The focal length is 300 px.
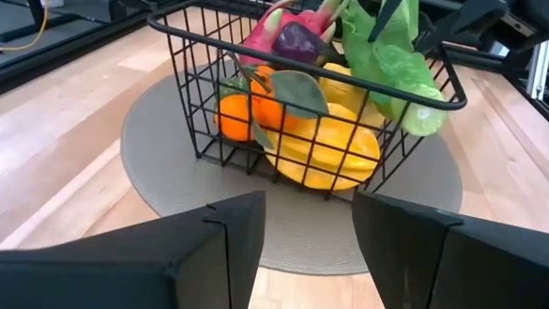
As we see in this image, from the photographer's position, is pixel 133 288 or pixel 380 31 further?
pixel 380 31

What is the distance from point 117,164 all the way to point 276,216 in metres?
0.150

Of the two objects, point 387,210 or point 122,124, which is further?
point 122,124

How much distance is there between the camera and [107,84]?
391mm

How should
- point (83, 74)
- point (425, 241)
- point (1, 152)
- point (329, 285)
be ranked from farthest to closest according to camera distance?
point (83, 74), point (1, 152), point (329, 285), point (425, 241)

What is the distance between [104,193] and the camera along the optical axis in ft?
0.812

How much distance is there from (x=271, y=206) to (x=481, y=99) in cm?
50.4

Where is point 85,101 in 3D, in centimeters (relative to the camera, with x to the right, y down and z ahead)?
(-21.6, -6.0, 35.2)

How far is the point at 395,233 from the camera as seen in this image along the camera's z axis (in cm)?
8.0

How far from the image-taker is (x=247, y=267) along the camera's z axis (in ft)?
0.258

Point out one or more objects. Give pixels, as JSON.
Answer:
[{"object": "black wire basket", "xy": [183, 37]}, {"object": "pink dragon fruit", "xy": [267, 32]}]

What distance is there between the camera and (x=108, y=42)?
499mm

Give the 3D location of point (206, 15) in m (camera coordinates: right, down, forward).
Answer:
(-0.158, -0.325, 0.710)

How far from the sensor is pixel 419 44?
0.276 m

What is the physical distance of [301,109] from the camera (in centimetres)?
23.9

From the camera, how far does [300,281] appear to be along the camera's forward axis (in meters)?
0.213

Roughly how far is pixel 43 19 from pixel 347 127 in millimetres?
3144

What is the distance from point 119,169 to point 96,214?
0.168 feet
